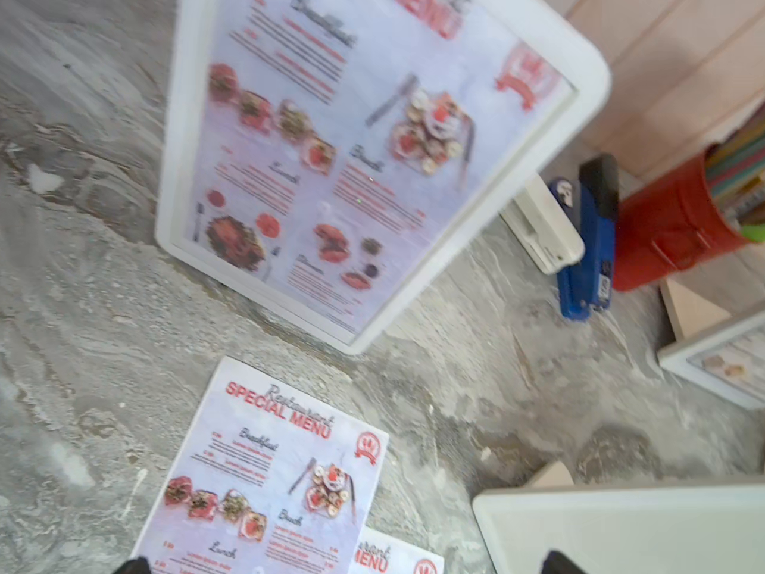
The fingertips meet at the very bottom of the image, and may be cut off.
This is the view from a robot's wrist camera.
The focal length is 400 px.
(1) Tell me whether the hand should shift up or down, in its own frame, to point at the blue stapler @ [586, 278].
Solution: You'd move down.
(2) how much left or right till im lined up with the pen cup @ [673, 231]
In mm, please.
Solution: I'd say 298 mm to the right.
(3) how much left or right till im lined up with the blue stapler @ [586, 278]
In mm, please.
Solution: I'd say 234 mm to the right.
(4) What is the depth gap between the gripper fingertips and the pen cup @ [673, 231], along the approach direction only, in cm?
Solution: Approx. 30.3 cm.
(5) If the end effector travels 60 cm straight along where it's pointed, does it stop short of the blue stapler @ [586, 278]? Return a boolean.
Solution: false
